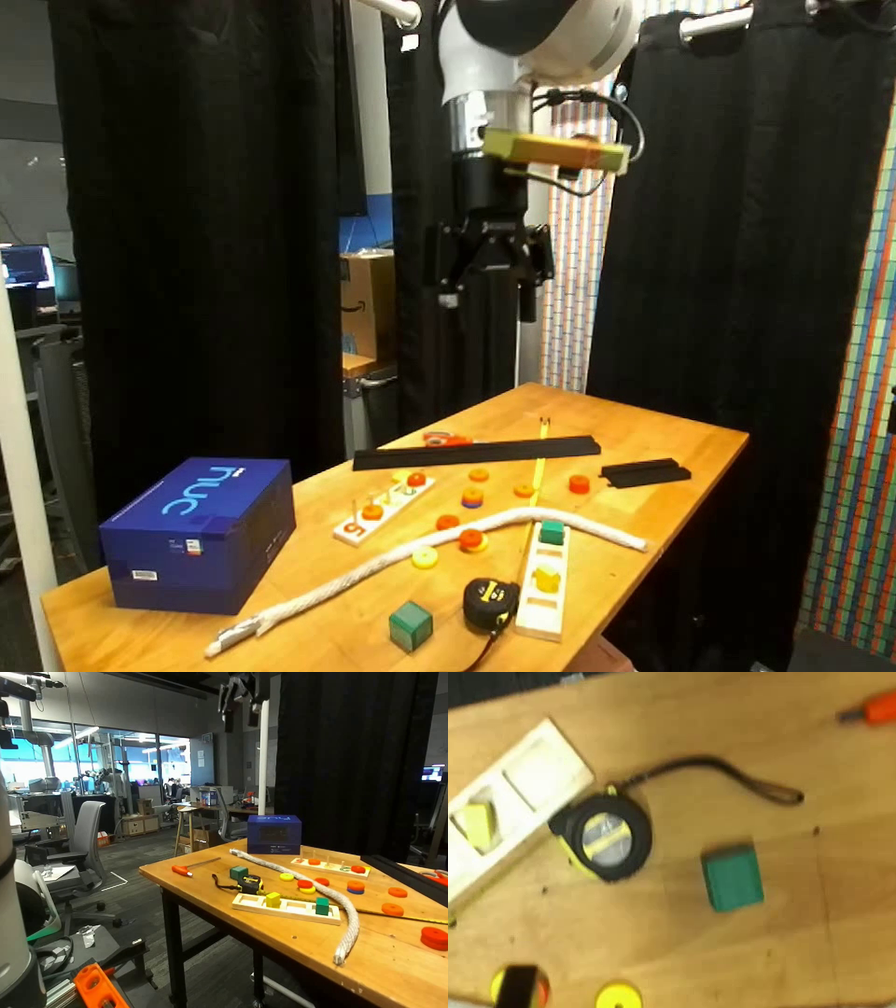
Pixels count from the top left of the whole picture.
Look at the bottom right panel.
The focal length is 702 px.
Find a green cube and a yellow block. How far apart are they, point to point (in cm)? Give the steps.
Green cube: pixel (732, 878), depth ~ 51.8 cm
Yellow block: pixel (480, 827), depth ~ 50.8 cm
Offset in the image plane ~ 18.8 cm
Depth offset = 51.8 - 50.8 = 1.0 cm
Distance = sqrt(offset in the image plane**2 + depth offset**2) = sqrt(18.8**2 + 1.0**2) = 18.8 cm
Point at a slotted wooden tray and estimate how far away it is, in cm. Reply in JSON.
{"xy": [507, 799], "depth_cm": 52.1}
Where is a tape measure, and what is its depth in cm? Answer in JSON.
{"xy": [609, 838], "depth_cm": 50.2}
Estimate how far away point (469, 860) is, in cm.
52.9
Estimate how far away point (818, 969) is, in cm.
56.8
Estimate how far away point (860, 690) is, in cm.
51.4
